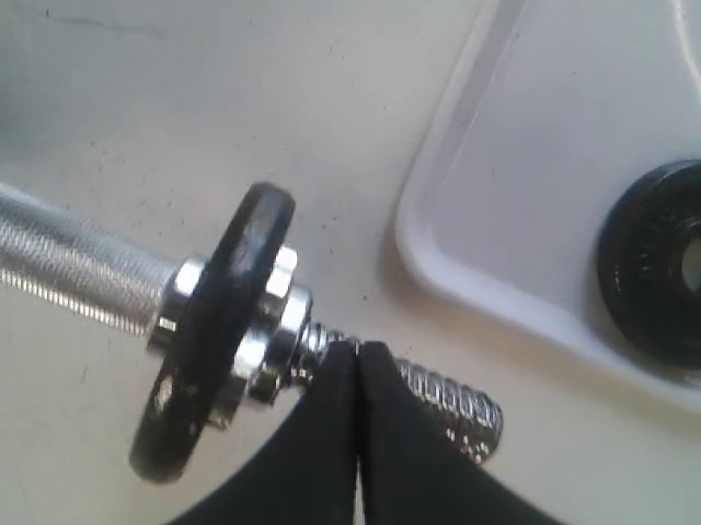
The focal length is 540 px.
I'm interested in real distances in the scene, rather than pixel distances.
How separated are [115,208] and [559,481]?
0.708ft

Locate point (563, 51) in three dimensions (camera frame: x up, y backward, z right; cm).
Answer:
(8.3, -24.3, 9.6)

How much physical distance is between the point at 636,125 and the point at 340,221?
143 millimetres

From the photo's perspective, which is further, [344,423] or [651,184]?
[651,184]

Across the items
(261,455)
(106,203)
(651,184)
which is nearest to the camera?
(261,455)

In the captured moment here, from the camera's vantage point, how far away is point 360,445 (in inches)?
3.68

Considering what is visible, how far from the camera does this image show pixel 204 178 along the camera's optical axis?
210mm

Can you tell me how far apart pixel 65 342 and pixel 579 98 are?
9.41 inches

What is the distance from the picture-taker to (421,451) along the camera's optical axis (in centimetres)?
7.5

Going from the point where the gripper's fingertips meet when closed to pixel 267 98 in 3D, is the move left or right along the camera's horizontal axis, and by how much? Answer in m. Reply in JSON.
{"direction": "left", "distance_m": 0.034}

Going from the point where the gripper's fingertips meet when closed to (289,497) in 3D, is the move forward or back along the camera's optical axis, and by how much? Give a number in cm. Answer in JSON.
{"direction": "back", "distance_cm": 5.6}

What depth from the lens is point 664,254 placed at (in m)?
0.233

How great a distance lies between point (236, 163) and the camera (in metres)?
0.212

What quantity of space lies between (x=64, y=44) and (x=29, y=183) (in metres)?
0.053

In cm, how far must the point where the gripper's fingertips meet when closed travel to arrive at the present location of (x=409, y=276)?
10.8

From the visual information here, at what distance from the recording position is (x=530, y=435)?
23.4 centimetres

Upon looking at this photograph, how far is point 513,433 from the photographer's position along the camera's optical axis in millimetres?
233

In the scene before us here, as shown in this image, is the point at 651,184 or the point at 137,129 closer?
the point at 137,129

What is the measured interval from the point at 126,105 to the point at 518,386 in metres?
0.195

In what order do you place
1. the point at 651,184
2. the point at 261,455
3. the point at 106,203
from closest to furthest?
the point at 261,455 < the point at 106,203 < the point at 651,184

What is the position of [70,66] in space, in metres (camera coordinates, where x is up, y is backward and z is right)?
(0.064, -0.201, -0.103)

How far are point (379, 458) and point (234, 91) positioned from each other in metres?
0.170

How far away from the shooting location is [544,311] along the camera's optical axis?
0.231 m

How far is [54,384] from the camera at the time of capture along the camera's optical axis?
0.210m

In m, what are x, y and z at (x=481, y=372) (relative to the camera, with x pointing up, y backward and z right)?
(-0.057, -0.228, 0.056)

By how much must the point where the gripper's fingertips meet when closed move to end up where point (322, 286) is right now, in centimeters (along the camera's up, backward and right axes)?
(1.2, -10.0, -1.2)
